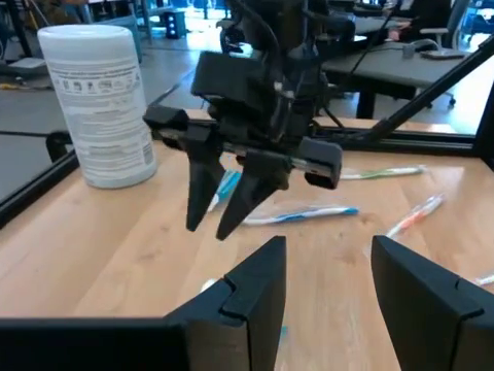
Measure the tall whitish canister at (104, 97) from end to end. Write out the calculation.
True size ≈ 21.9 cm
Endpoints: (81, 24), (132, 184)
Size in pixels = sqrt((132 - 81)^2 + (184 - 24)^2) = 168 px
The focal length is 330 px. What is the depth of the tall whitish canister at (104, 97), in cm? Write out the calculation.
Depth = focal length * true size / size in pixels = 330 * 21.9 / 168 = 43.0 cm
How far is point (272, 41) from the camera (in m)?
0.262
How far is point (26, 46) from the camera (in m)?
3.615
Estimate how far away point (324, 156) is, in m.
0.265
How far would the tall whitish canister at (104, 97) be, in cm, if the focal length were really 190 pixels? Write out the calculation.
Depth = focal length * true size / size in pixels = 190 * 21.9 / 168 = 24.8 cm
